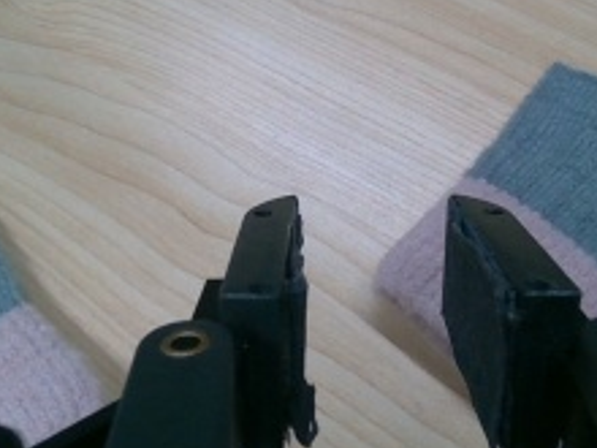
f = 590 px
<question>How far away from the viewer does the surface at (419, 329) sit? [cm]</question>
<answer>about 19.0 cm</answer>
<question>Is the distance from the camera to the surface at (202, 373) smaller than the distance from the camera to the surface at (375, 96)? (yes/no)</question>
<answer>yes</answer>
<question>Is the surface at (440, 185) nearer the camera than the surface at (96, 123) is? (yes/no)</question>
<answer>yes</answer>
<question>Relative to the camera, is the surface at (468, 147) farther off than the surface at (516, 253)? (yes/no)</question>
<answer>yes</answer>
